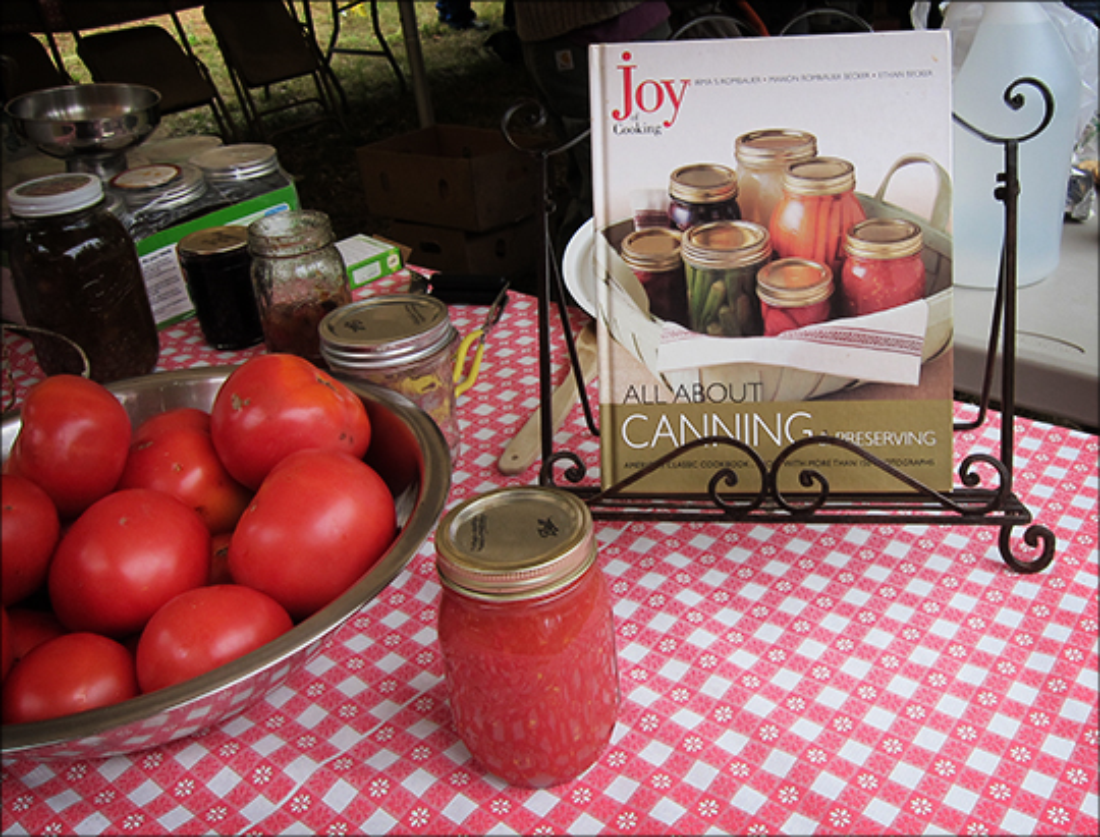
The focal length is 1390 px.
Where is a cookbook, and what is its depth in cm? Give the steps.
Position in the image: (775, 259)
Edge pixels: (771, 39), (783, 491)
Span in pixels = sqrt((783 - 771)^2 + (491 - 39)^2) = 452 px
Real span: about 24.2 cm
Distance = focal length * real span / span in pixels = 1390 * 24.2 / 452 = 74.4 cm
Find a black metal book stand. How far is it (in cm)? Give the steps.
Position in the image: (815, 485)
Edge pixels: (538, 371), (1011, 436)
Span in pixels = sqrt((1011 - 538)^2 + (436 - 371)^2) = 477 px
Real span: about 26.0 cm
Distance = focal length * real span / span in pixels = 1390 * 26.0 / 477 = 75.8 cm
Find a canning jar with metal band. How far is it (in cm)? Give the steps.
Position in the image: (526, 634)
Edge pixels: (510, 489), (544, 785)
Span in pixels = sqrt((544 - 510)^2 + (785 - 489)^2) = 298 px
Real span: about 13.3 cm
Distance = focal length * real span / span in pixels = 1390 * 13.3 / 298 = 62.0 cm
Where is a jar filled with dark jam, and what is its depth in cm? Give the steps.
Position in the image: (80, 280)
Edge pixels: (39, 178), (119, 379)
Span in pixels = sqrt((119 - 39)^2 + (379 - 178)^2) = 216 px
Real span: about 15.3 cm
Distance = focal length * real span / span in pixels = 1390 * 15.3 / 216 = 98.5 cm
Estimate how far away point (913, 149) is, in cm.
73.2
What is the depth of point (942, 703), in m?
0.678
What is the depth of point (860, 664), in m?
0.703
